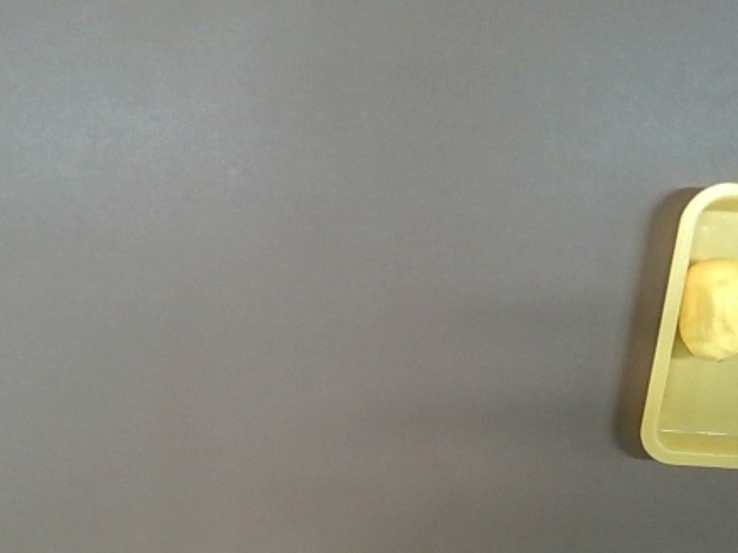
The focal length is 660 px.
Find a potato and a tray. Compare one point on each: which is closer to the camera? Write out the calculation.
Potato: pixel (718, 309), depth ≈ 56.9 cm
Tray: pixel (728, 444), depth ≈ 63.5 cm
Depths: 56.9 < 63.5
Closer to the camera: potato
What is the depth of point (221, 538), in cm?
70.2
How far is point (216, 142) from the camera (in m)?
0.607
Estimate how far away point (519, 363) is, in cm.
63.5
